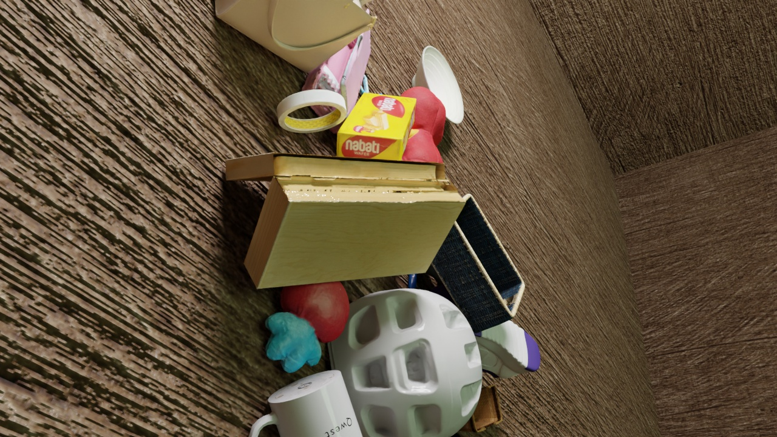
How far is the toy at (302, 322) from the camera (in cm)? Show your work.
Edges: (295, 286), (295, 371)
Physical size ≈ 10.2 cm
Size in pixels = 371 − 286 = 85 px
Focal length ≈ 560 px
Distance from the camera = focal length × physical size / size in pixels = 560 × 10.2 / 85 = 67.2 cm
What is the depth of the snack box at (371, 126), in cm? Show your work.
Edges: (339, 128), (411, 128)
Physical size ≈ 11.2 cm
Size in pixels = 411 − 339 = 72 px
Distance from the camera = focal length × physical size / size in pixels = 560 × 11.2 / 72 = 87.1 cm
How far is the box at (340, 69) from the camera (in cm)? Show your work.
Edges: (301, 91), (370, 39)
Physical size ≈ 13.9 cm
Size in pixels = √((370 − 301)² + (91 − 39)²) = 86 px
Distance from the camera = focal length × physical size / size in pixels = 560 × 13.9 / 86 = 90.5 cm
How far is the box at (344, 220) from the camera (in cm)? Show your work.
Edges: (256, 223), (463, 203)
Physical size ≈ 25.1 cm
Size in pixels = √((463 − 256)² + (223 − 203)²) = 208 px
Distance from the camera = focal length × physical size / size in pixels = 560 × 25.1 / 208 = 67.6 cm
